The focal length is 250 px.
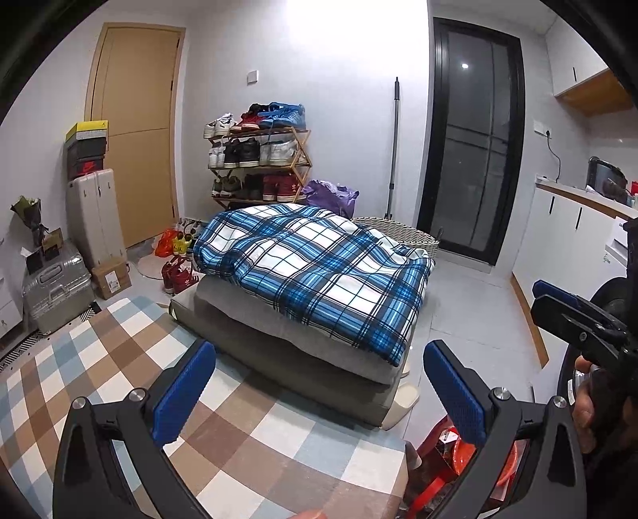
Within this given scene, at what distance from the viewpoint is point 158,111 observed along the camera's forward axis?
1096 mm

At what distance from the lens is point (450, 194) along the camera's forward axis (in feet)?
3.29

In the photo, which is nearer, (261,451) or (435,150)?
(261,451)

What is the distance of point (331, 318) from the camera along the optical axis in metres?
0.17

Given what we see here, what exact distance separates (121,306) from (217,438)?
0.28 m

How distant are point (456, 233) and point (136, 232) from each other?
1893 mm

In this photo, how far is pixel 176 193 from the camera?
4.816 feet

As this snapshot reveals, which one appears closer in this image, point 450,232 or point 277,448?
point 277,448

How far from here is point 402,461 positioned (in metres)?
0.15

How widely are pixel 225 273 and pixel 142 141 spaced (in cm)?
158.5

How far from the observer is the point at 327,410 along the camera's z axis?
19.9 cm

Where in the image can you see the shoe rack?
[259,160]

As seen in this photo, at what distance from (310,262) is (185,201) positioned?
5.790 ft

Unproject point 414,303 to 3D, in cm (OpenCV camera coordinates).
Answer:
(7.5, 2.5, 18.2)

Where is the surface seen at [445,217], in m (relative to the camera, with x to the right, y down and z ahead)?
(0.610, -0.259, 1.058)

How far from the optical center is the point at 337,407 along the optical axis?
0.20 m

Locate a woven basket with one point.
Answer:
(403, 236)

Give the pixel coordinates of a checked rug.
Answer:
[100,383]

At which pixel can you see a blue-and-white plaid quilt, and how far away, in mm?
(315, 272), 195 mm

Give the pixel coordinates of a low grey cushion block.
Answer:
(303, 371)

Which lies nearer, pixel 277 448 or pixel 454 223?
pixel 277 448

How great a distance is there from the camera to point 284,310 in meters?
0.18
